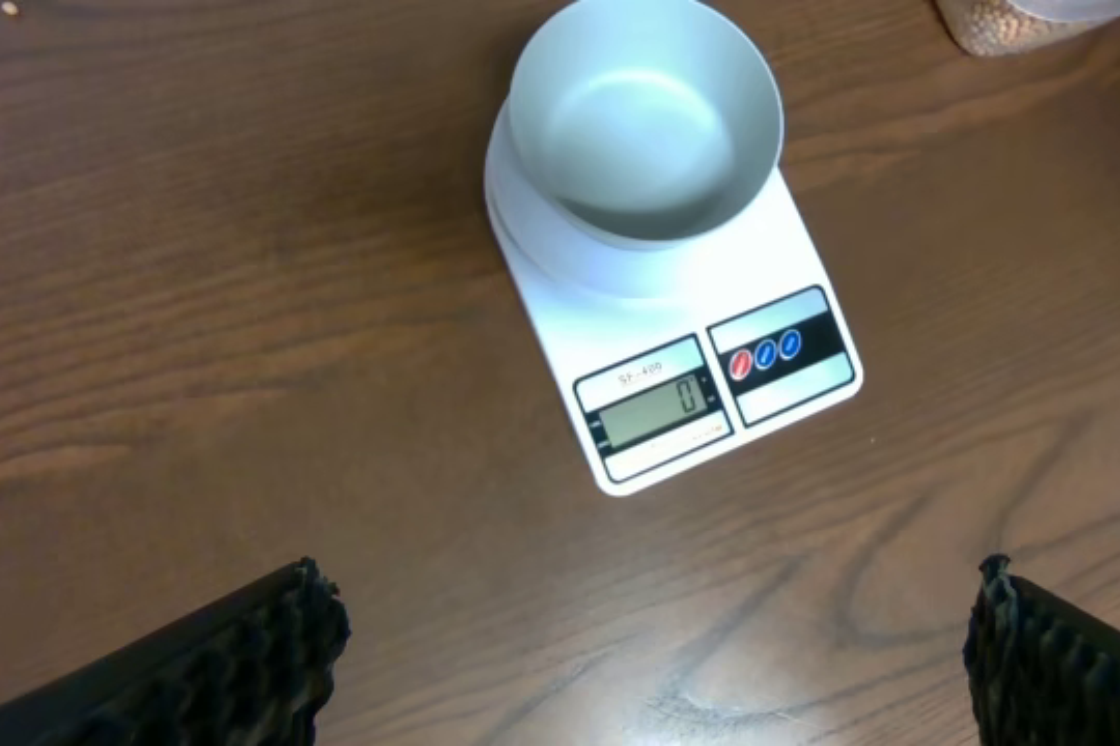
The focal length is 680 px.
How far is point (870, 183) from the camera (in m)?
0.395
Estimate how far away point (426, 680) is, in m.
0.319
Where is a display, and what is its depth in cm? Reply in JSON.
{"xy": [670, 403], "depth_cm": 33.9}
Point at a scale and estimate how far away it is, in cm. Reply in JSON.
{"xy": [693, 338], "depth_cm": 34.3}
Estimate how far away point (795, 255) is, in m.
0.357
